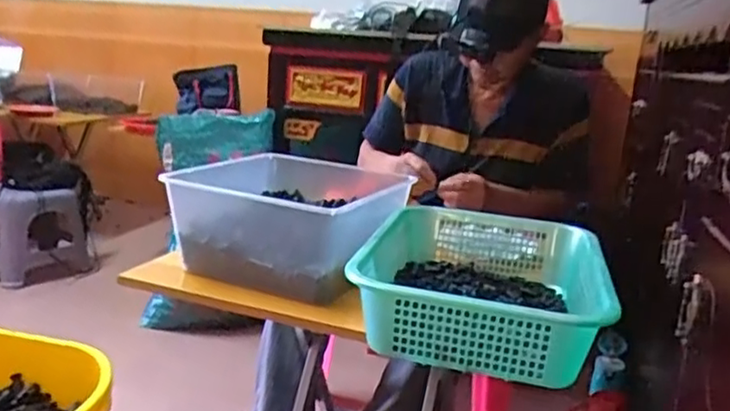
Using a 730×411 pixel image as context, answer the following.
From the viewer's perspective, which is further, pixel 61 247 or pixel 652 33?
pixel 61 247

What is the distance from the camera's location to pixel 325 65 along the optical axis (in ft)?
6.108

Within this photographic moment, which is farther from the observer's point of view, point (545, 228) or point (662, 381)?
point (662, 381)

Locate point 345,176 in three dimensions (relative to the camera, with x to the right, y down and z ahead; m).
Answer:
(-0.034, -0.052, 1.166)

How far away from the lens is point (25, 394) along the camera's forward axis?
0.485m

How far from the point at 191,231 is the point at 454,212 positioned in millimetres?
411

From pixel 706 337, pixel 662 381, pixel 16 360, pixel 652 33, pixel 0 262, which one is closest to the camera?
pixel 16 360

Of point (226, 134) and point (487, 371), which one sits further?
point (226, 134)

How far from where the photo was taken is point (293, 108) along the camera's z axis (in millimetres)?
1920

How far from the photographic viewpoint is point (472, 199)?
137.1 cm

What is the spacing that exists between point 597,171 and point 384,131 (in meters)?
0.514

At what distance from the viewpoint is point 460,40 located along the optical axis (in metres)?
1.185

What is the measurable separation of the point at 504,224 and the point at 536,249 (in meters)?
0.062

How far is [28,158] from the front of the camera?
85.39 inches

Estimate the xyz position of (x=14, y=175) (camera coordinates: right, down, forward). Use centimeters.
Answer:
(-116.0, -9.9, 215.4)

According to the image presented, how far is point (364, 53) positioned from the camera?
1.820 m

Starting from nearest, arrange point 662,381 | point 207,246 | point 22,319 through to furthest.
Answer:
point 207,246, point 662,381, point 22,319

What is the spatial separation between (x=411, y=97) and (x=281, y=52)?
0.567 meters

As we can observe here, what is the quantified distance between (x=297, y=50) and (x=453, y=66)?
0.694 meters

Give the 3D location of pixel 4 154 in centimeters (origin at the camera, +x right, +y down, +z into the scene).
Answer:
(-118.8, -16.7, 214.8)

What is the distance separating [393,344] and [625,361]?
955 mm

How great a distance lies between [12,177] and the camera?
215.4cm

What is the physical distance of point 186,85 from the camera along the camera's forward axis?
8.747 ft
